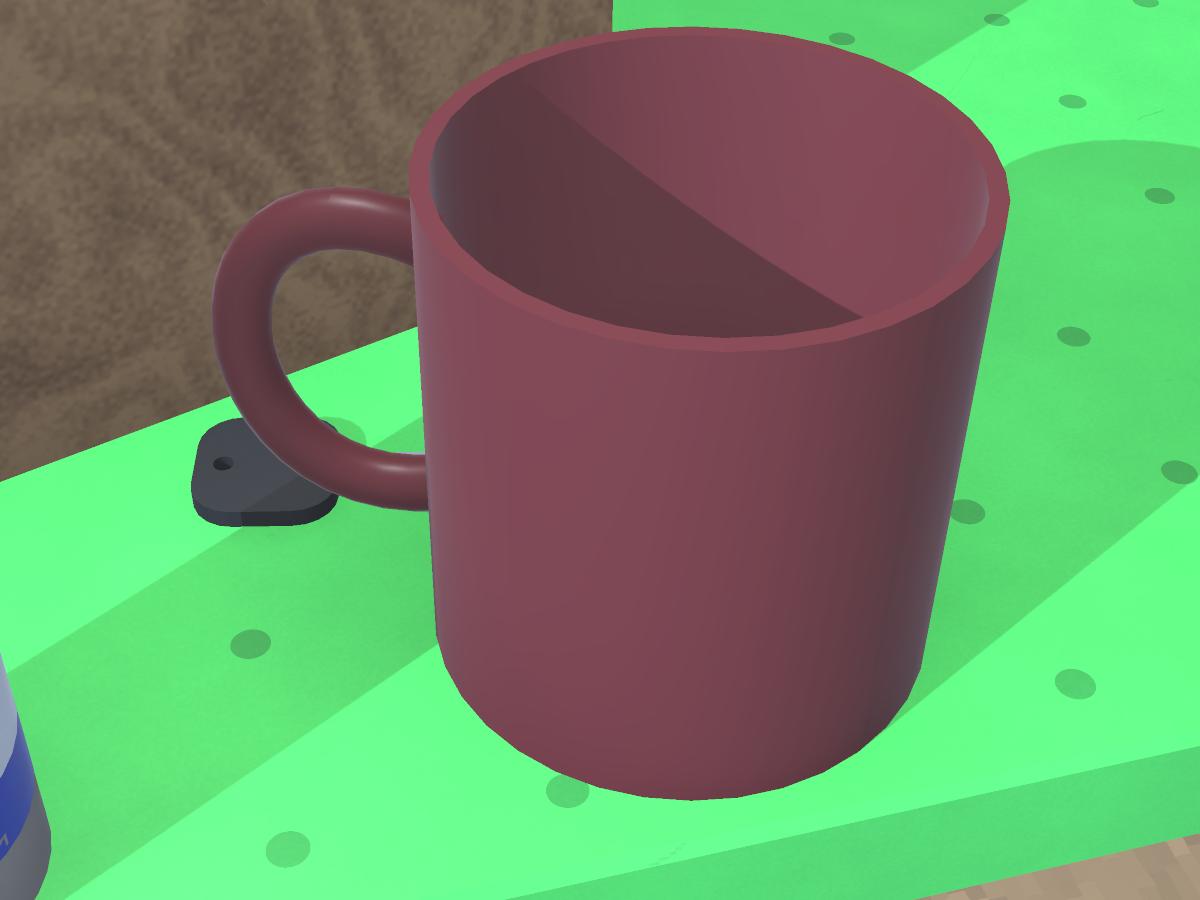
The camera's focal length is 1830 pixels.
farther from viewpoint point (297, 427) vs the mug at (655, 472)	Point (297, 427).
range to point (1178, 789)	31.5 cm.
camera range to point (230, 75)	32.9 cm.
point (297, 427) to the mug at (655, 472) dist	8.6 cm.
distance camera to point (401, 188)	36.6 cm.
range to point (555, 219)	31.4 cm.
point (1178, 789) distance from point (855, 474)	10.3 cm.
